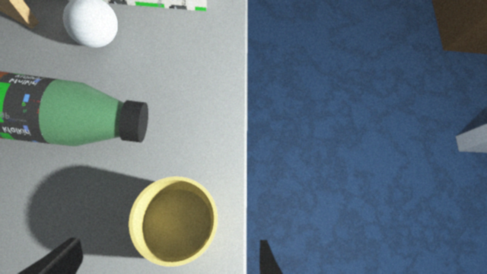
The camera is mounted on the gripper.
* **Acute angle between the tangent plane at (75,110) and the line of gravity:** 67 degrees
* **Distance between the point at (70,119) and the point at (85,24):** 3.2 in
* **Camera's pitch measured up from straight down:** 20 degrees
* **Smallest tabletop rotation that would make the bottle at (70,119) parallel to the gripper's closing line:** 4 degrees
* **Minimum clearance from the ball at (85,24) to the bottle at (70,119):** 1.5 in
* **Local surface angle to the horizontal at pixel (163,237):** 0 degrees
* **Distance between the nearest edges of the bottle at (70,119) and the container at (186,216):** 1.4 in
